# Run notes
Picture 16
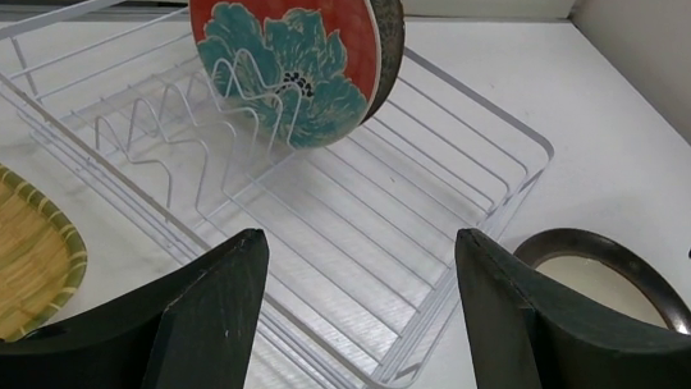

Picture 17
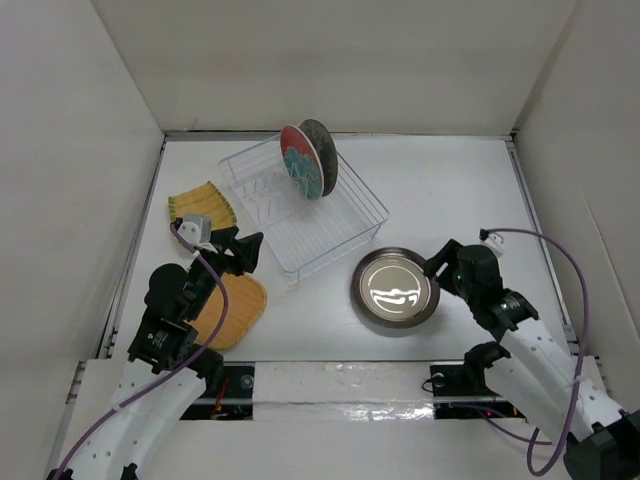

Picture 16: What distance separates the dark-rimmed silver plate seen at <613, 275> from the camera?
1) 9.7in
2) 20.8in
2
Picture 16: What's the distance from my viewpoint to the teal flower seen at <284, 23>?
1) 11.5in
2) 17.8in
2
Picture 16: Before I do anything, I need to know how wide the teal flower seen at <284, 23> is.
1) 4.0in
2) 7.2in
2
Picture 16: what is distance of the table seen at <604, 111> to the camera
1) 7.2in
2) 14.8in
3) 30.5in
3
